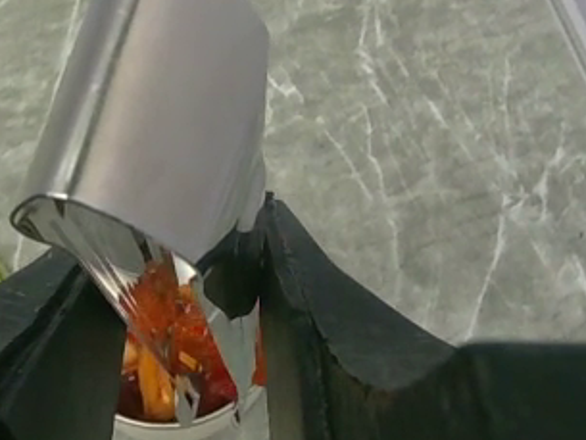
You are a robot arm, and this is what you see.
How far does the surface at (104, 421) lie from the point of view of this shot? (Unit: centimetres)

12.2 centimetres

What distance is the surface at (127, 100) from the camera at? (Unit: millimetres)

95 millimetres

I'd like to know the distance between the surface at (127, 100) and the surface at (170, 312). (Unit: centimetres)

3.7 centimetres

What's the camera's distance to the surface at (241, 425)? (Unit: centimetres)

41.5 centimetres

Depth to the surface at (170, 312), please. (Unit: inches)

4.6 inches

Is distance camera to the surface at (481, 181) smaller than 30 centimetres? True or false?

false

